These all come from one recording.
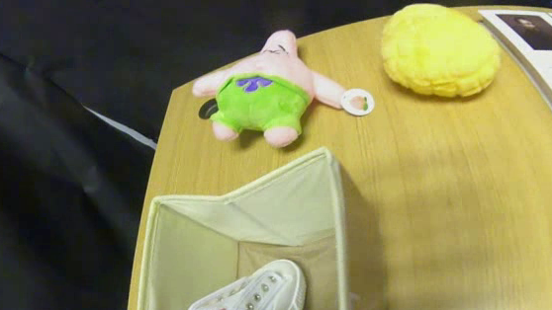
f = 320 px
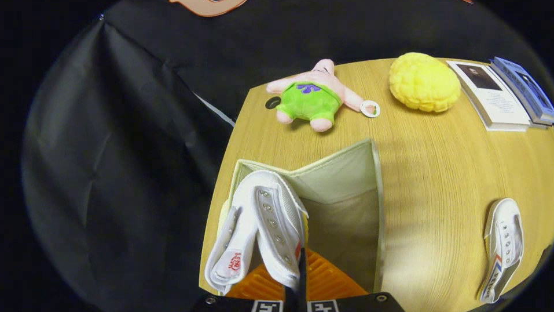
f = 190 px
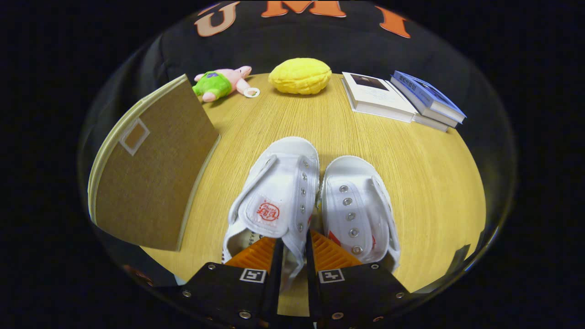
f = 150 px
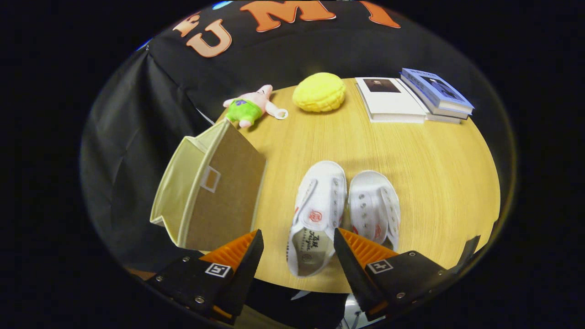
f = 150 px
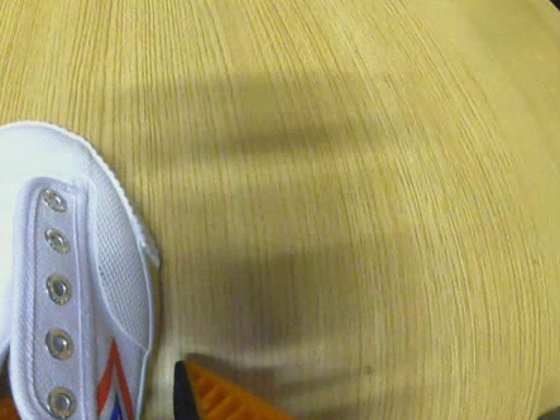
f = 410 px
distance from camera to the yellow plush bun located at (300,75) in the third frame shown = 28.0cm.
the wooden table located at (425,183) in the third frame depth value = 19.4cm.
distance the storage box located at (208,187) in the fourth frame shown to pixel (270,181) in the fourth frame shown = 16.9cm.
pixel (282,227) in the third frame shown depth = 10.7cm.
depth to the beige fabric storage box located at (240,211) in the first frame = 30.7cm.
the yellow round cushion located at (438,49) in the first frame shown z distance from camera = 34.6cm.
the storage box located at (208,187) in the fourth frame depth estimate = 20.1cm.
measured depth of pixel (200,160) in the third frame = 22.4cm.
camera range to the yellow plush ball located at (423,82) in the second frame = 25.5cm.
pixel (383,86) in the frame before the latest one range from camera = 37.0cm.
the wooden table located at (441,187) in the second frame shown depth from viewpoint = 23.4cm.
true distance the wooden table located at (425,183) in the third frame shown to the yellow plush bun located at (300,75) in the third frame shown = 36.6cm.
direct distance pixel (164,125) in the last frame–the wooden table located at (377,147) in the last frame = 11.2cm.
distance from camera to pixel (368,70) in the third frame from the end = 48.9cm.
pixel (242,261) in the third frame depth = 7.8cm.
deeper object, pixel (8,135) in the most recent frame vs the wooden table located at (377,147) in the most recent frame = The wooden table located at (377,147) in the most recent frame.
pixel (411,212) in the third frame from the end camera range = 17.0cm.
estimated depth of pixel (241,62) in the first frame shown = 49.5cm.
